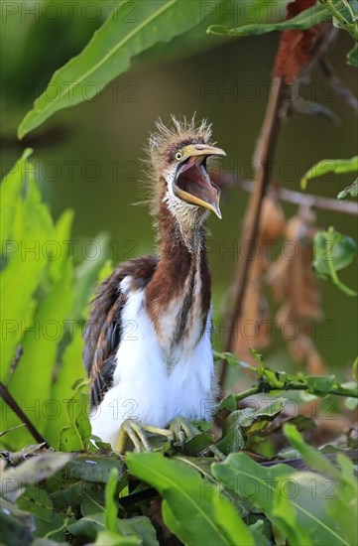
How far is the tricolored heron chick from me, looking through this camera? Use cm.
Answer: 108
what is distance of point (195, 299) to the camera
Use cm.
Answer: 108
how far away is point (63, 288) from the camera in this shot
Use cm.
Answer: 115
